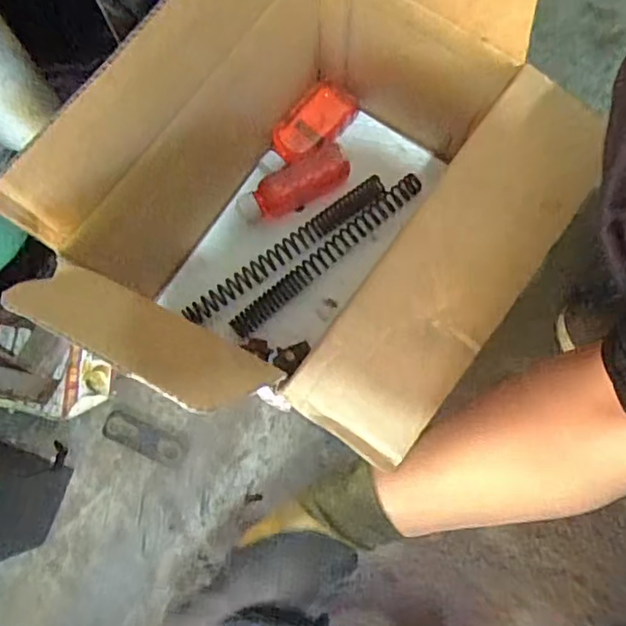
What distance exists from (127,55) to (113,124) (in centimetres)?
5.2

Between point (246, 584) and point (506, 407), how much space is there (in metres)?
0.22

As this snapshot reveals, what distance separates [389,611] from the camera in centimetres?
56.7

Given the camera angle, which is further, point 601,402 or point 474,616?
point 474,616

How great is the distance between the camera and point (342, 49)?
0.61 meters

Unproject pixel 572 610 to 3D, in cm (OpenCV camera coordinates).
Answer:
(24.6, 28.1, 57.6)

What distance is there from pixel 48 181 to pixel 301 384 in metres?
0.21

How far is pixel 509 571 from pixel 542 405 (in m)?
0.30

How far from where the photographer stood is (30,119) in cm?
41.9

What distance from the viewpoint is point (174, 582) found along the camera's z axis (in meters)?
0.58

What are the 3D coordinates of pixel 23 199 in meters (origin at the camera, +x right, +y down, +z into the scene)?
(-0.179, -0.070, 0.375)

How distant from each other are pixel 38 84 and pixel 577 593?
0.64 m

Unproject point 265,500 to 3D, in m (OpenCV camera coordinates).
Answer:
(-0.047, 0.183, 0.596)

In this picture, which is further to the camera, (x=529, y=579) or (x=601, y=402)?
(x=529, y=579)

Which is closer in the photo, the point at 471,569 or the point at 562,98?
the point at 562,98

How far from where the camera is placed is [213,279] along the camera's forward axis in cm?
61.7

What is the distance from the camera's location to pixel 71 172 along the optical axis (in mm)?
397

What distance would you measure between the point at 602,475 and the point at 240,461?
353 millimetres

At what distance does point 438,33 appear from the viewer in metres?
0.49

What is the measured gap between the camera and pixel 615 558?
23.53 inches

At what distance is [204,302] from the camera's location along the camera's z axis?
61.0 cm

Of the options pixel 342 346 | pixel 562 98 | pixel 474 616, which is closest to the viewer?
pixel 342 346

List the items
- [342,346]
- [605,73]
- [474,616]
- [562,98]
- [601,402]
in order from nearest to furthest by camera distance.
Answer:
[601,402], [342,346], [562,98], [474,616], [605,73]
